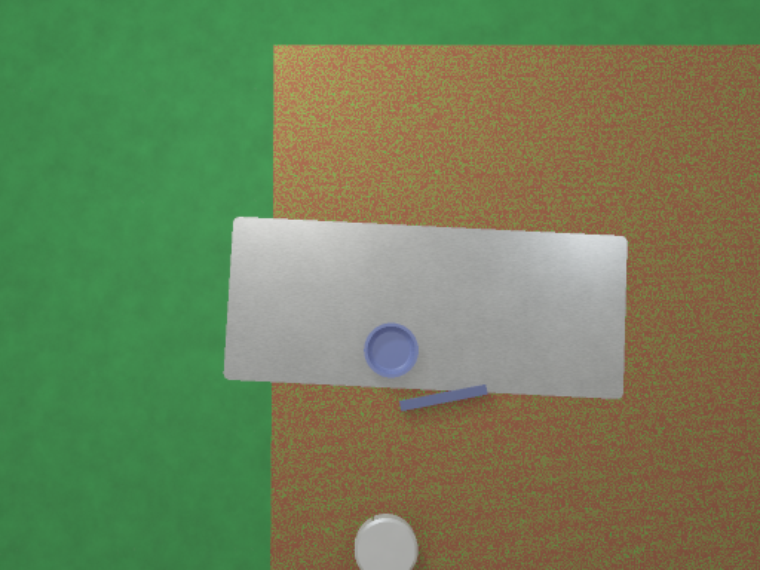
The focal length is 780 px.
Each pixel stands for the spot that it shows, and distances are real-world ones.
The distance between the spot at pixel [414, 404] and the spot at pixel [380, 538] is 7 inches.
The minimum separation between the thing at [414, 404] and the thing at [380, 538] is 6 inches.
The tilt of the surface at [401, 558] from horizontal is 0°.
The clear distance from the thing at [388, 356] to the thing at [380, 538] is 7 inches.
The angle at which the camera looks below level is 86°.
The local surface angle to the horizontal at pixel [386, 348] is 0°.
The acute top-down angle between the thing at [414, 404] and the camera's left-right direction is 11°.
